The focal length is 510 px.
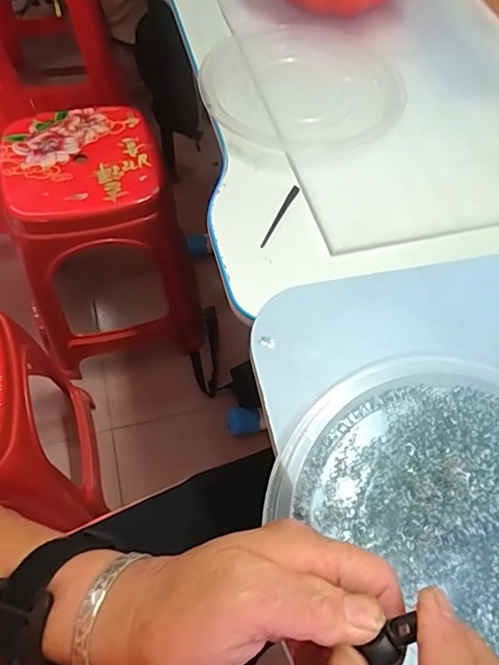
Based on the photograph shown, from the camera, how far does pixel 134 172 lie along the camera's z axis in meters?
0.843

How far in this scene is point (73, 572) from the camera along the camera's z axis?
22.1cm

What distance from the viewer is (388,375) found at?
0.341 metres

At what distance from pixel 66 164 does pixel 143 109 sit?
1.767ft

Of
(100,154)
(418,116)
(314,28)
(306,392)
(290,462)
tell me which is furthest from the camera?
(100,154)

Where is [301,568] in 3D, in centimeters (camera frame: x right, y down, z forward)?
(2.0, 9.3, 20.1)

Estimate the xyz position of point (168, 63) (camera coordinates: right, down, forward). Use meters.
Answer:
(-0.188, -0.626, 1.189)

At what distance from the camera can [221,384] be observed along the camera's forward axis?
1103mm

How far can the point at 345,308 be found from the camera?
372 mm

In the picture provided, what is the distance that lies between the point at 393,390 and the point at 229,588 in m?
0.197

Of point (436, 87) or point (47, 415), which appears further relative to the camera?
point (47, 415)

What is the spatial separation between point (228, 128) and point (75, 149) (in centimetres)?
41.8

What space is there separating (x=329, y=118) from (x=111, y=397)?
2.565 feet

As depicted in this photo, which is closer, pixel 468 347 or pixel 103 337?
pixel 468 347

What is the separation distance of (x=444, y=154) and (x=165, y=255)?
519 mm

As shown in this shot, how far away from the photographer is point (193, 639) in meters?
0.181

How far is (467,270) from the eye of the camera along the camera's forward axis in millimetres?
400

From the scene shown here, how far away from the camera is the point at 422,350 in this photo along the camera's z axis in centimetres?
35.4

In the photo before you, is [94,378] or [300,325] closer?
[300,325]

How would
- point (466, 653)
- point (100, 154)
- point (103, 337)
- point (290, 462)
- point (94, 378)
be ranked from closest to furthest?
point (466, 653)
point (290, 462)
point (100, 154)
point (103, 337)
point (94, 378)

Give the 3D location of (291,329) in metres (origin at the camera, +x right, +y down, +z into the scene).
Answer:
(0.030, -0.002, 0.365)

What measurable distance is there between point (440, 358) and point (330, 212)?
220 mm

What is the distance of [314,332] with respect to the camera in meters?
0.364
